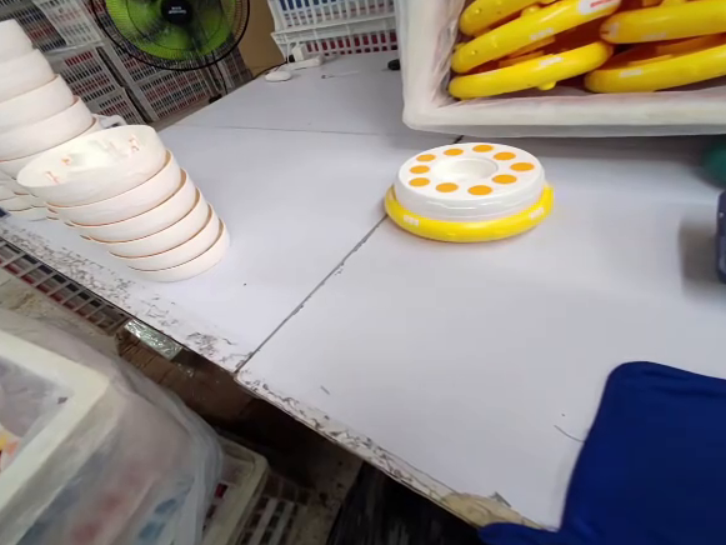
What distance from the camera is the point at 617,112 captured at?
0.491 meters

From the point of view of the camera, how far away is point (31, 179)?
33.2 centimetres

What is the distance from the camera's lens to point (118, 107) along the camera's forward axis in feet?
8.246

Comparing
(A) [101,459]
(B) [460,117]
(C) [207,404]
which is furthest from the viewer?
(C) [207,404]

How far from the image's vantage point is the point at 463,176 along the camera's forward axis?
0.475 meters

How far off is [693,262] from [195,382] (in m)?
0.885

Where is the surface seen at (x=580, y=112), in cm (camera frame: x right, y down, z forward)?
(24.6, -25.2, 50.3)

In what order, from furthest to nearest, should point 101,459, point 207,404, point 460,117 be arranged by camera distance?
1. point 207,404
2. point 460,117
3. point 101,459

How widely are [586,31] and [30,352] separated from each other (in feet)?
2.622

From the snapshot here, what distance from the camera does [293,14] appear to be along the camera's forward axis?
111.9 centimetres

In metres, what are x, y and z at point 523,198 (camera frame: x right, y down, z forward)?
(0.163, -0.108, 0.461)

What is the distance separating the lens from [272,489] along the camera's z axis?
2.435ft

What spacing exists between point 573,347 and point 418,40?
491mm

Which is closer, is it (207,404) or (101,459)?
(101,459)

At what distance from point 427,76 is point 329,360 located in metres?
0.499

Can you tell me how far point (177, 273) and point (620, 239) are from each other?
526 millimetres

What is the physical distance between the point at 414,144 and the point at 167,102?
312.6cm

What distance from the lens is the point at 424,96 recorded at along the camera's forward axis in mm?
549

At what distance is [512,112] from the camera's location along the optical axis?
1.728 feet

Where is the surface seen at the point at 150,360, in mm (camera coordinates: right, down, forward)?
(-530, 292, 923)

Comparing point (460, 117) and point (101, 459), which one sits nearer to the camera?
point (101, 459)

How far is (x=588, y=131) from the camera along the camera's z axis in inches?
19.93

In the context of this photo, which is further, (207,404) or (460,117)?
(207,404)
